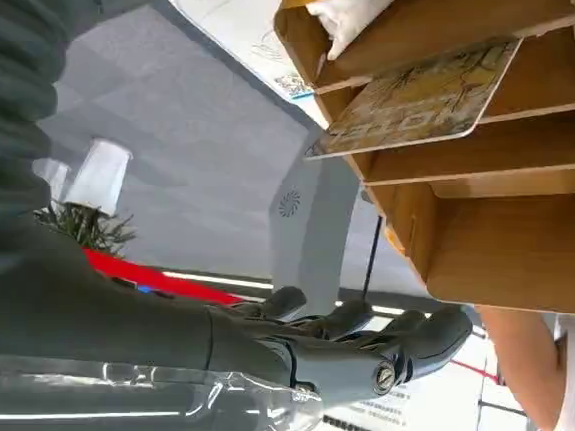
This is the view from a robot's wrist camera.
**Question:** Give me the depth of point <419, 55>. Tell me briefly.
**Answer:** Roughly 15.0 centimeters from the viewpoint.

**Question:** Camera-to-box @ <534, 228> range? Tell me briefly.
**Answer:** That's 21.5 centimeters.

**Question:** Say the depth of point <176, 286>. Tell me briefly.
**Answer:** I'd estimate 134.4 centimeters.

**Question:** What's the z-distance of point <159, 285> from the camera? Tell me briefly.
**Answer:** Maybe 130.4 centimeters.

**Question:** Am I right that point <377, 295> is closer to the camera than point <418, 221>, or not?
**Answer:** No

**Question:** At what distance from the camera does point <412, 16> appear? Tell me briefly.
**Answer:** Close to 15.9 centimeters.

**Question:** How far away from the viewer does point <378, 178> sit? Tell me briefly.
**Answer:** Approximately 20.2 centimeters.

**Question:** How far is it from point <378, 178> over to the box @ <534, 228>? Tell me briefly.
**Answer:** Close to 9.2 centimeters.

